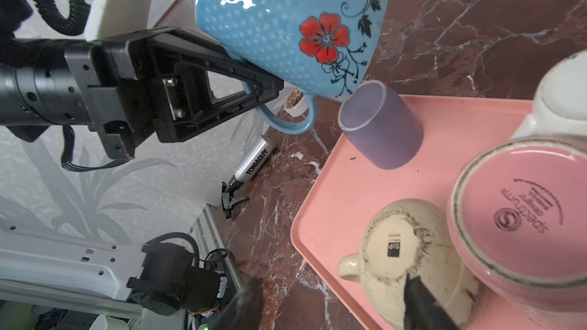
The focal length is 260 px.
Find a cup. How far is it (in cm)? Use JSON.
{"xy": [381, 125], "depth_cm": 30.1}
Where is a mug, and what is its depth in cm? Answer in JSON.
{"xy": [282, 19], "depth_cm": 14.4}
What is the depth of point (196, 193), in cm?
73.5
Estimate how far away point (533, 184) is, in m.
0.138
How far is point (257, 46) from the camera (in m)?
0.156
